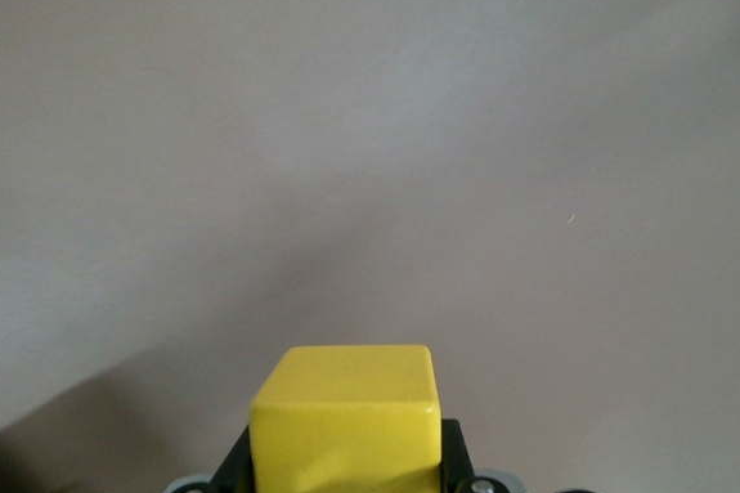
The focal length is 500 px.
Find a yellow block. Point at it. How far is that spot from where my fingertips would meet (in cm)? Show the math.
Where the fingertips would meet: at (352, 443), depth ~ 16.4 cm
Yellow block: at (346, 424), depth ~ 12.6 cm
Forward = object depth - fingertip depth = 12.6 - 16.4 = -3.8 cm
Right of the fingertips ~ 0.1 cm
Down from the fingertips ~ -1.9 cm
Distance = sqrt(forward**2 + right**2 + down**2) = sqrt((-3.8)**2 + 0.1**2 + (-1.9)**2) = 4.2 cm
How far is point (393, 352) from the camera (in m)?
0.17
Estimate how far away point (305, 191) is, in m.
0.47
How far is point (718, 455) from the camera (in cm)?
55.1
